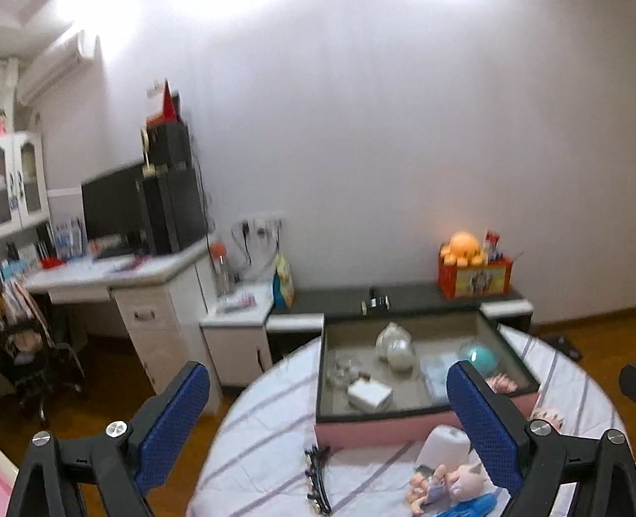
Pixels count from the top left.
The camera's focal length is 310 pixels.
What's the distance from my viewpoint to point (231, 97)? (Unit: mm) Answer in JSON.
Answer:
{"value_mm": 1315}
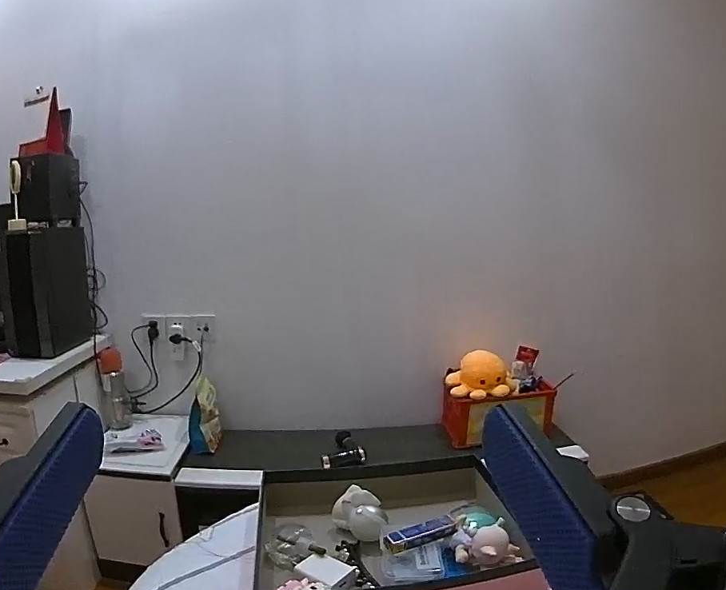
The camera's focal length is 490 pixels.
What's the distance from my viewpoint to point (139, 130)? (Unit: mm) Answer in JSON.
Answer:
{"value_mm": 1419}
